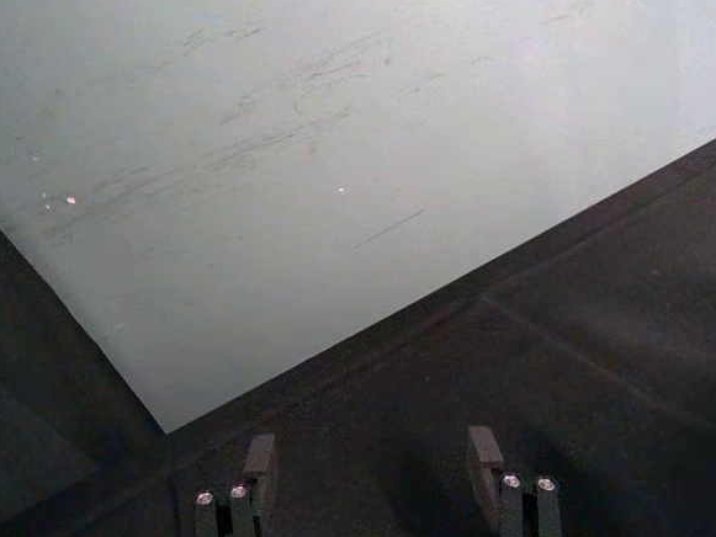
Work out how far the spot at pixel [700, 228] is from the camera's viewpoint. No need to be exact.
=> 0.41 m.
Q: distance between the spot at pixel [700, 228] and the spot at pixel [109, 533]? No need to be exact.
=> 0.52 m.
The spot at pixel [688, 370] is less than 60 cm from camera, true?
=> Yep.
